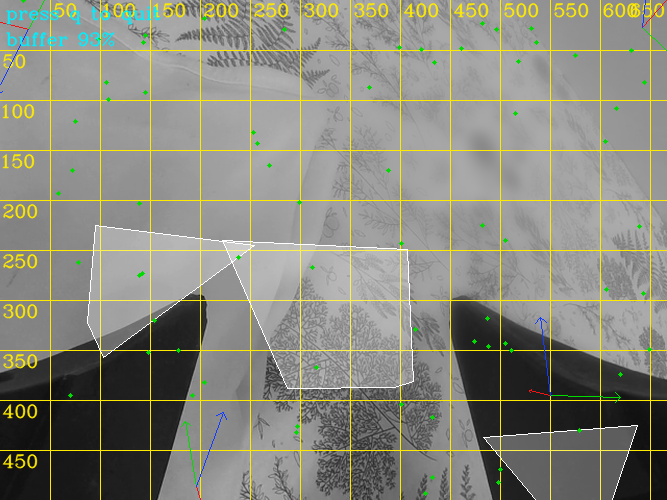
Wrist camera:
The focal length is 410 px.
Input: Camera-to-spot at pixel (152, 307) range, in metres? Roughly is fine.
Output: 0.18 meters.
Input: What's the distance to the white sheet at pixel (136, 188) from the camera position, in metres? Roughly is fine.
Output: 0.19 meters.
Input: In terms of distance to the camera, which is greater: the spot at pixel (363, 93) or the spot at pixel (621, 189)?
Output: The spot at pixel (621, 189).
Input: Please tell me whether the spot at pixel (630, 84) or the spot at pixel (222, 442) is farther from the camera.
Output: The spot at pixel (630, 84).
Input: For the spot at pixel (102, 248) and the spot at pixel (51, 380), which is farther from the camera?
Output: The spot at pixel (102, 248).
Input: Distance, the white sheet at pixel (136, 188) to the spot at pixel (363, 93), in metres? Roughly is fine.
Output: 0.20 meters.
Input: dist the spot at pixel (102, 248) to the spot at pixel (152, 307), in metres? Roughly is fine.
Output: 0.03 meters.
